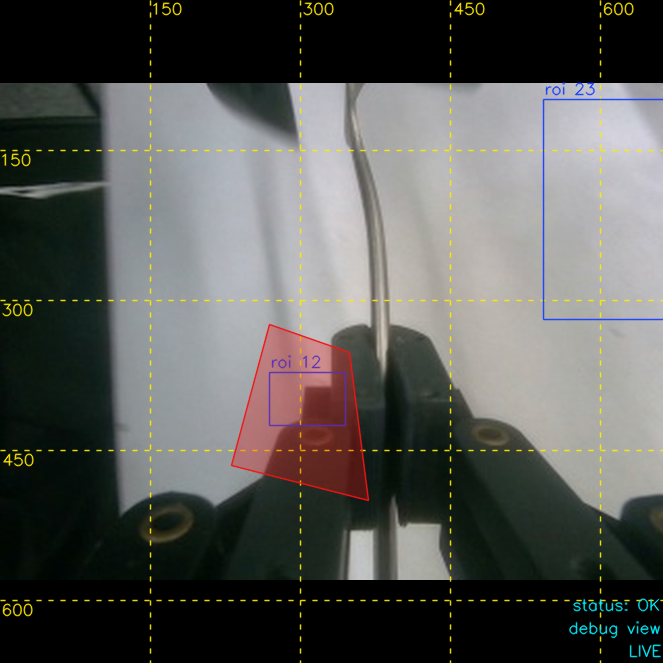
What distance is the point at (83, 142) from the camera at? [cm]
~32.1 cm.
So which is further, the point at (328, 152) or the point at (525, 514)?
The point at (328, 152).
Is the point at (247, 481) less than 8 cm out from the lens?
No.
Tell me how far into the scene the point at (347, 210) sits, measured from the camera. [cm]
~18.5 cm.
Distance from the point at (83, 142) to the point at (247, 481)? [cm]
~29.3 cm.
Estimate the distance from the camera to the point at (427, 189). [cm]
~19.0 cm.
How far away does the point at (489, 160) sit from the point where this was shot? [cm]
~19.6 cm.
